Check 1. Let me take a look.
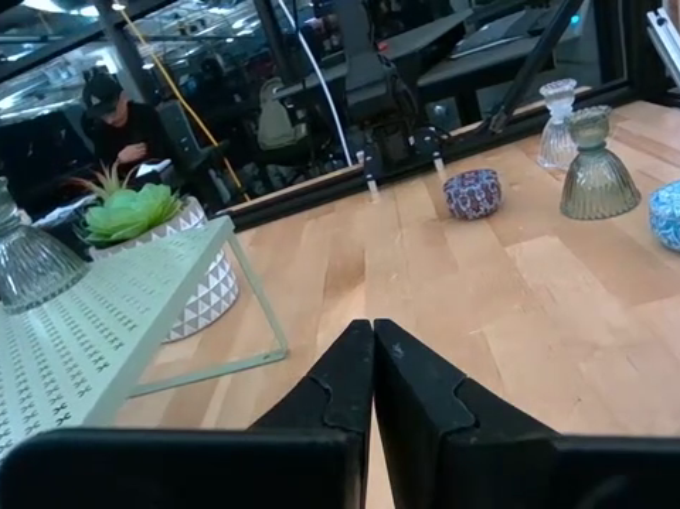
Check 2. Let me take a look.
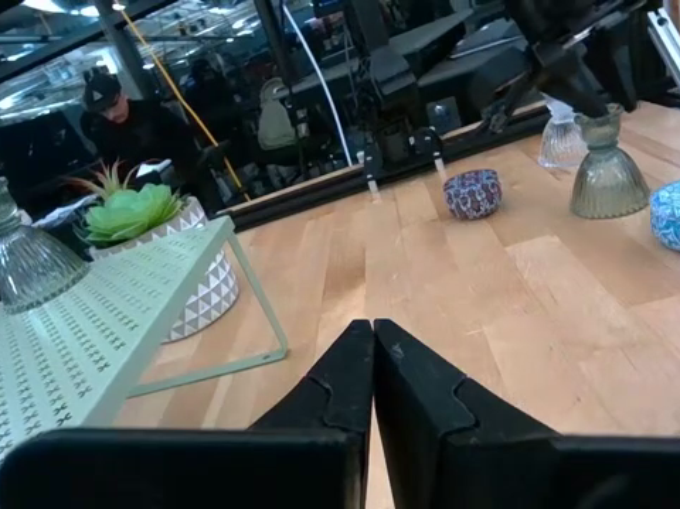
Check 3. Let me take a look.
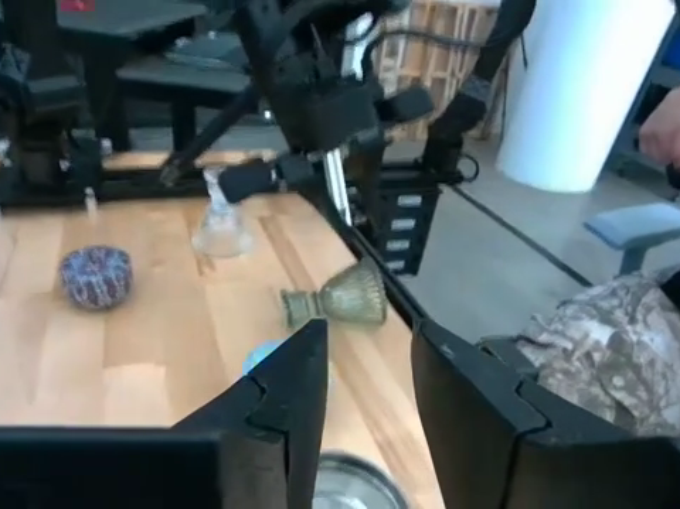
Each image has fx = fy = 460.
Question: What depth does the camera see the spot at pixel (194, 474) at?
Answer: Approximately 0.035 m.

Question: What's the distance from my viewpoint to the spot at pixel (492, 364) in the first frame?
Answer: Approximately 0.328 m.

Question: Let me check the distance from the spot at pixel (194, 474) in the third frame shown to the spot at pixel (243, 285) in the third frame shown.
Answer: Around 0.477 m.

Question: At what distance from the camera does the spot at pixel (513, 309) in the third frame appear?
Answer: About 2.107 m from the camera.

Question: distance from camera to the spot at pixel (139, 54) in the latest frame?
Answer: Its depth is about 1.049 m.

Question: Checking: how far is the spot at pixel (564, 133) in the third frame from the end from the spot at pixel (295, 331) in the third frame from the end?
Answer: It comes to 0.332 m.

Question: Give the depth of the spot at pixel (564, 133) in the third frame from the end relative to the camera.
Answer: The depth is 0.461 m.

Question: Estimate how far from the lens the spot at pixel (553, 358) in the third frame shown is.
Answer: Its depth is about 0.684 m.

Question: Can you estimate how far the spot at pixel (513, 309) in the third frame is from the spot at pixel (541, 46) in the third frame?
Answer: My estimate is 2.215 m.

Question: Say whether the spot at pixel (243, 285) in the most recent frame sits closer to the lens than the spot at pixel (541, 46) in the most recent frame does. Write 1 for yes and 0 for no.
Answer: 1

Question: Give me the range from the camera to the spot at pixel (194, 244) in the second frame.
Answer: I'd estimate 0.337 m.

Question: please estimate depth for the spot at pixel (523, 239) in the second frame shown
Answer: Around 0.461 m.

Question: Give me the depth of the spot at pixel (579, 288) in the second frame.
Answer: About 0.366 m from the camera.

